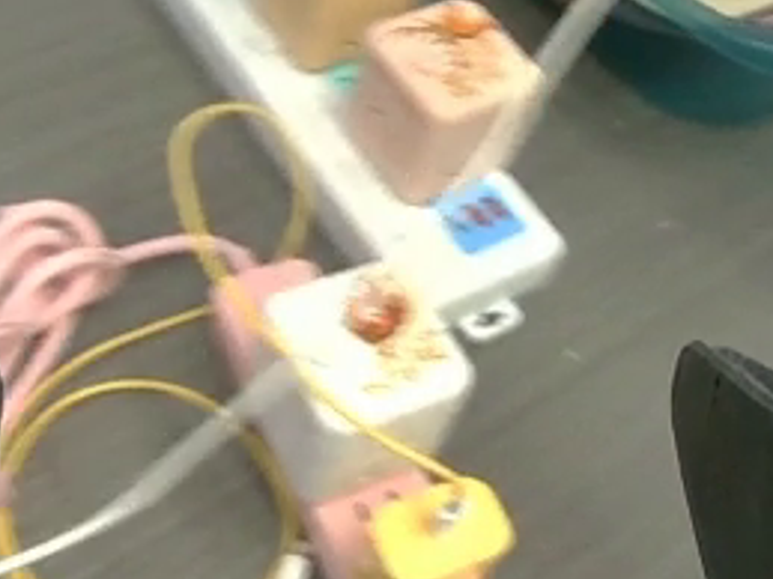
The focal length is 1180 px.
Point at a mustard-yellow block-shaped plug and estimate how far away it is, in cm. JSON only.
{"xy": [440, 535], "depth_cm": 36.2}
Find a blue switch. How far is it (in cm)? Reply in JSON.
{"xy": [482, 219], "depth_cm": 49.6}
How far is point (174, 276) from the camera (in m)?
0.488
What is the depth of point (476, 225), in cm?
49.3
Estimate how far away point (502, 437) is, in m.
0.469
